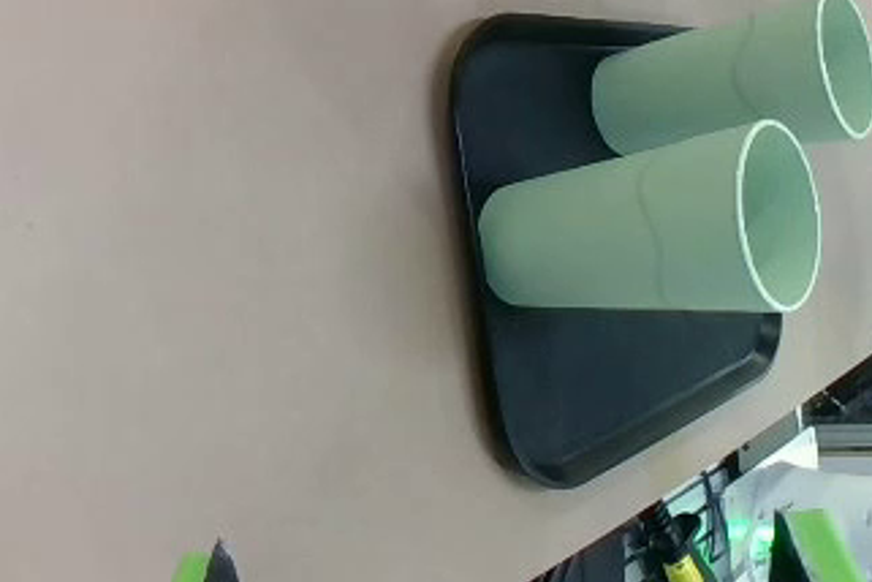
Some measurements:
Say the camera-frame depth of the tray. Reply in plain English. The image puts the tray at a depth of 56.9cm.
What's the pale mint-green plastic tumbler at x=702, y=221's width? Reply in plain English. The width across the pale mint-green plastic tumbler at x=702, y=221 works out to 7.2cm.
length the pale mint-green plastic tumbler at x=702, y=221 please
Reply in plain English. The true length of the pale mint-green plastic tumbler at x=702, y=221, not its pixel size, is 16.9cm.
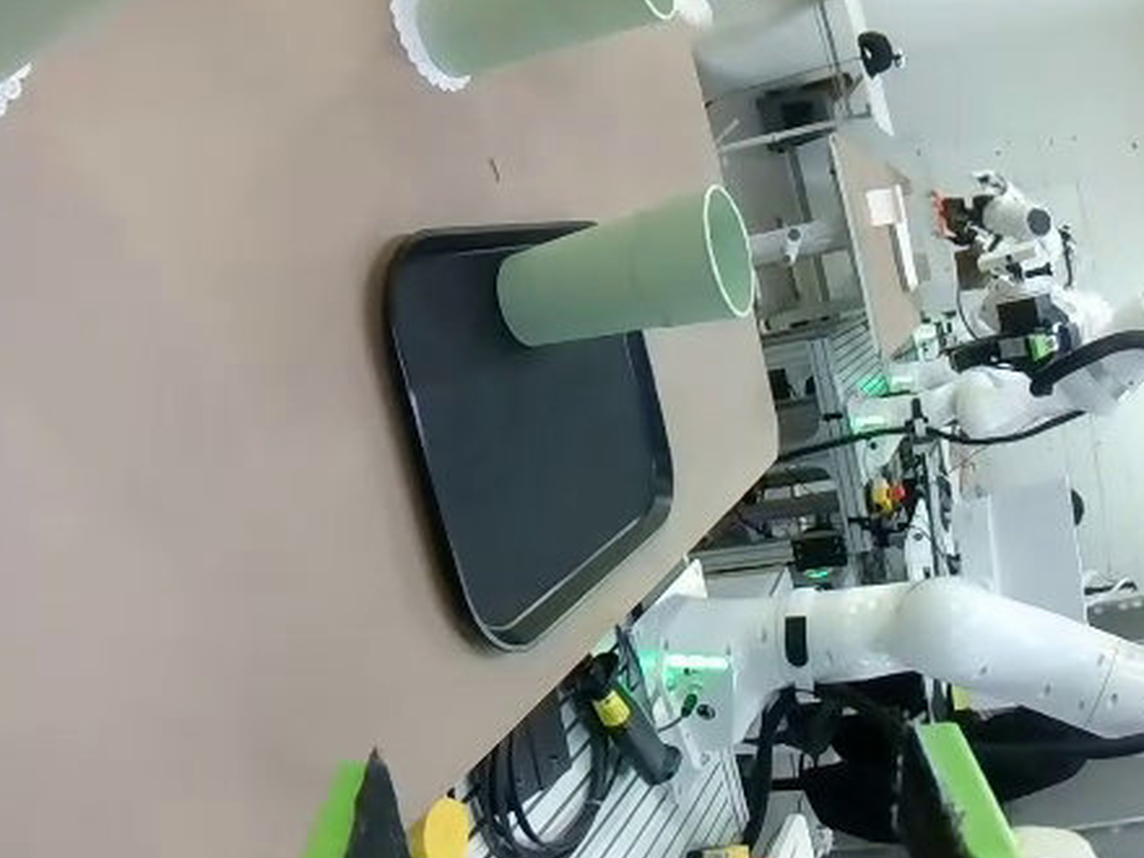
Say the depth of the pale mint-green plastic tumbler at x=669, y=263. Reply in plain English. The image puts the pale mint-green plastic tumbler at x=669, y=263 at a depth of 56.2cm.
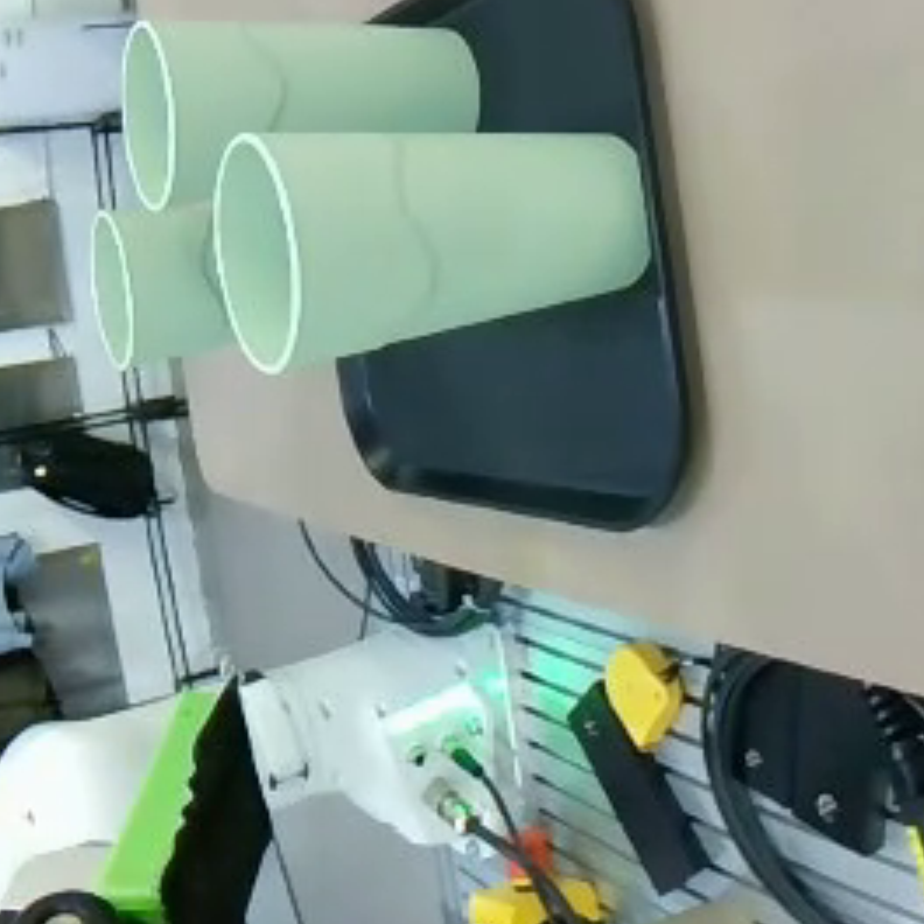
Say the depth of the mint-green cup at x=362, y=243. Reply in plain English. The image puts the mint-green cup at x=362, y=243 at a depth of 42.4cm.
